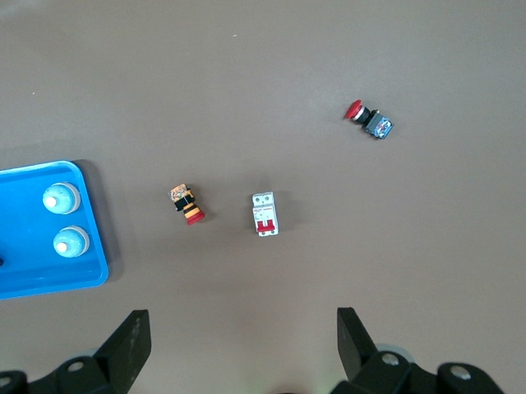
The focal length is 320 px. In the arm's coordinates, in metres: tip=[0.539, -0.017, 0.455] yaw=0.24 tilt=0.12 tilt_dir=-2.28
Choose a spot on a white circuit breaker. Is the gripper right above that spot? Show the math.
White circuit breaker: at (264, 209)
Where the gripper would land: (279, 185)
Error right in the picture ≈ -0.024 m
Error up in the picture ≈ -0.033 m
Picture right, in the arm's axes = (cos(yaw), sin(yaw)) = (cos(0.24), sin(0.24)) = (0.971, 0.238)
Picture up, in the arm's axes = (-sin(yaw), cos(yaw)) = (-0.238, 0.971)
Move = error right × picture right + error up × picture up = -0.024 × (0.971, 0.238) + (-0.033) × (-0.238, 0.971) = (-0.015, -0.038) m
Goal = tip + move = (0.539, -0.017) + (-0.015, -0.038) = (0.524, -0.055) m
Length of the move = √((-0.015)² + (-0.038)²) = 0.041 m
Lined up (within 0.02 m)? 0.041 ≥ 0.02, so no
